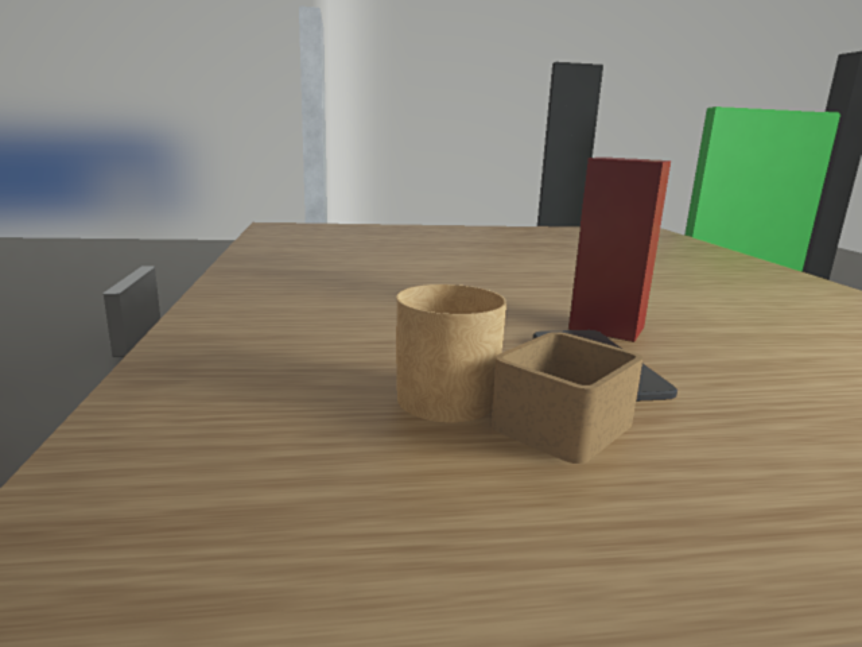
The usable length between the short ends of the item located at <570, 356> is 79mm.
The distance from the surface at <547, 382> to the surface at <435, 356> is 81mm.
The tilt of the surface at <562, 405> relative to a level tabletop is 90°.
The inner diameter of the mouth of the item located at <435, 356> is 80mm.
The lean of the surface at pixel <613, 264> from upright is 0°.
